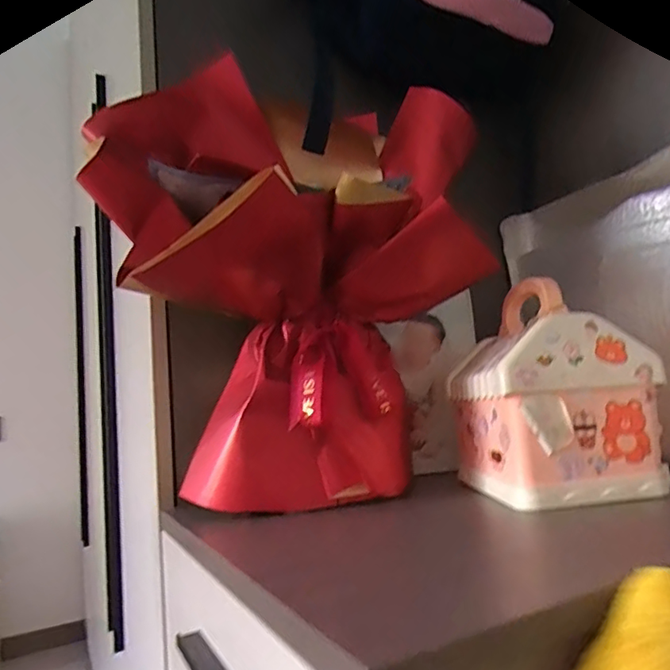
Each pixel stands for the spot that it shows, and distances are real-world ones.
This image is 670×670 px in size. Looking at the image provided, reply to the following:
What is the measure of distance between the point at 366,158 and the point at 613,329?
33.8cm

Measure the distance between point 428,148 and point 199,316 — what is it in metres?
0.319

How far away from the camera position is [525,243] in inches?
33.90

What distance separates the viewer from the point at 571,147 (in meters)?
0.797

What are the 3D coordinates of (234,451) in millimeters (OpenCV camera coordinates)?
(-93, 108, 512)

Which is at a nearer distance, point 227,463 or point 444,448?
point 227,463

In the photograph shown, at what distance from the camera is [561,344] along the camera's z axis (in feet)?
1.509

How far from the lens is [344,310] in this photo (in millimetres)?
538

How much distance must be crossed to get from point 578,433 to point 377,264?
0.221 metres

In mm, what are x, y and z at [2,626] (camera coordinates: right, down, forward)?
(-1218, 1070, 2017)

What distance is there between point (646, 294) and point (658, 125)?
0.351 metres

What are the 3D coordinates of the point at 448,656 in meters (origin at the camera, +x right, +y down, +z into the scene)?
(0.045, 0.127, 0.218)

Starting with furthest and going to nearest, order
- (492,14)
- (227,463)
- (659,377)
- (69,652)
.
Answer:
1. (69,652)
2. (492,14)
3. (227,463)
4. (659,377)

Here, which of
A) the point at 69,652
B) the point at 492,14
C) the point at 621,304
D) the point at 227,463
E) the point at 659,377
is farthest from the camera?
the point at 69,652

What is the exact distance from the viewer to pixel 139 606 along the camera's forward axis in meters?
1.411

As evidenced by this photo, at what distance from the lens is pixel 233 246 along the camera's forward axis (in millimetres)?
439

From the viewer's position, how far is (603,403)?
454 millimetres

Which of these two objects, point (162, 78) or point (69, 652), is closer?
point (162, 78)

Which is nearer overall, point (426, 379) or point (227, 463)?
point (227, 463)

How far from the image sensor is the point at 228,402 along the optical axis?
553 millimetres

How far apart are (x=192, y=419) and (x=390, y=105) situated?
0.470m

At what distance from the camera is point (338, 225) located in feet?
1.642

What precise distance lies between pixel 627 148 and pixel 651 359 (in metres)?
0.470
